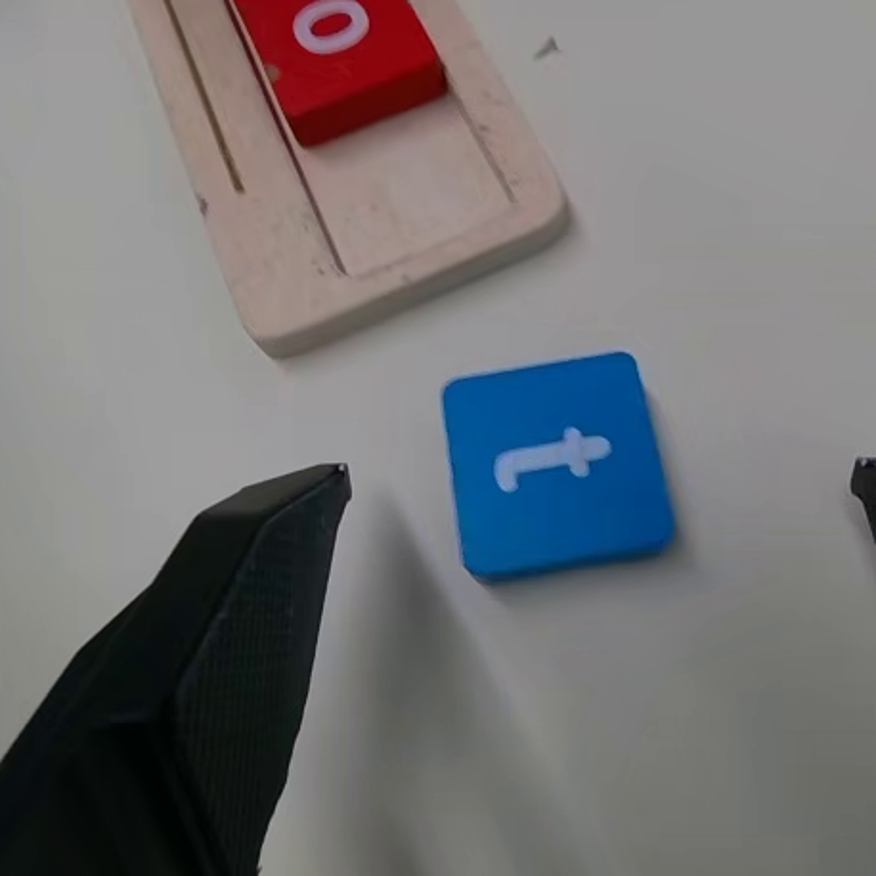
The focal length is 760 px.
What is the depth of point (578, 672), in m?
0.115
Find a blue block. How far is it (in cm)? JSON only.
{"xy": [561, 484], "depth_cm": 11.5}
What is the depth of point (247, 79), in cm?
15.5
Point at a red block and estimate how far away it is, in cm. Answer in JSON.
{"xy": [349, 54], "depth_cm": 14.8}
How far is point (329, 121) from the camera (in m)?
0.148
